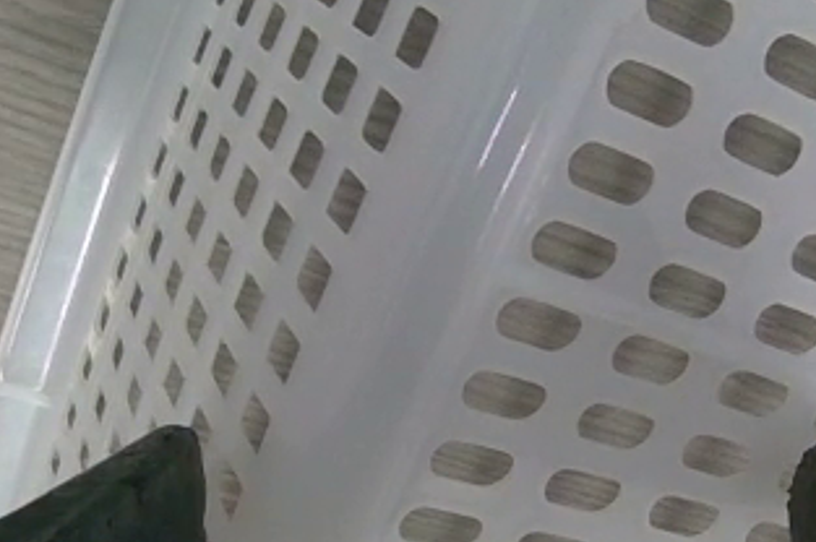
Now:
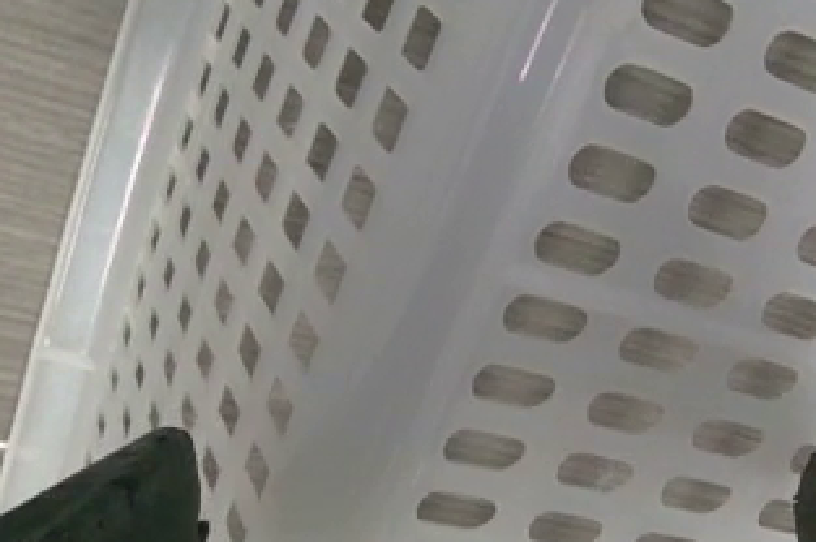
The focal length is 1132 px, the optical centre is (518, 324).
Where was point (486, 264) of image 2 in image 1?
moved
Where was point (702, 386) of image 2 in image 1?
moved
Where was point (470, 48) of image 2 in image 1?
moved
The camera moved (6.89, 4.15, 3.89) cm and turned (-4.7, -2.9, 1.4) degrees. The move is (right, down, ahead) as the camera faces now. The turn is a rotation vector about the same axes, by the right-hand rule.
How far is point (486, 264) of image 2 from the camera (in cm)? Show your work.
In image 1: it moved, so can't triangulate
Depth: about 11.7 cm
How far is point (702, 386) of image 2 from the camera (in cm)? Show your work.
In image 1: it moved, so can't triangulate
Depth: about 13.1 cm
